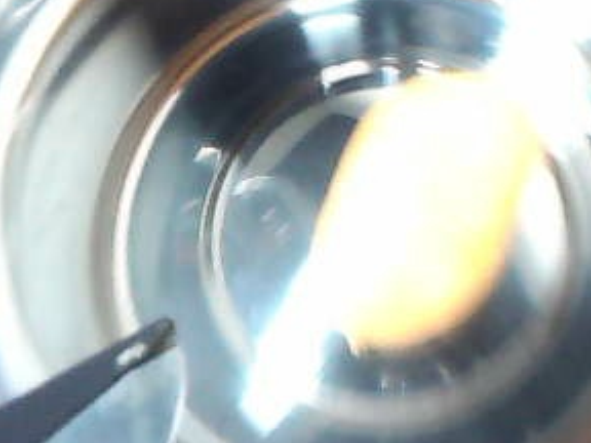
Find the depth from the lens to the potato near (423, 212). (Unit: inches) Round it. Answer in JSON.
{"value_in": 10}

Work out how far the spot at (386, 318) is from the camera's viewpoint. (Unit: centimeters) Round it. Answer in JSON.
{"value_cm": 27}

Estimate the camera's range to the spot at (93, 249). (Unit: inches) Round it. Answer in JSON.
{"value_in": 12}

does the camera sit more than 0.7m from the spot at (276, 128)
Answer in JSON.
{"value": false}

